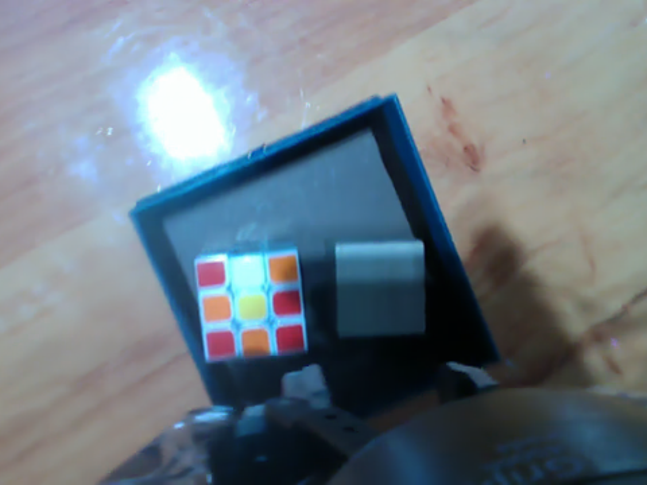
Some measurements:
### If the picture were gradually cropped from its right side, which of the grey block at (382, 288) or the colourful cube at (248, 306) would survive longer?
The colourful cube.

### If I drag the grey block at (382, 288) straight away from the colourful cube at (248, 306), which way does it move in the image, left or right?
Right.

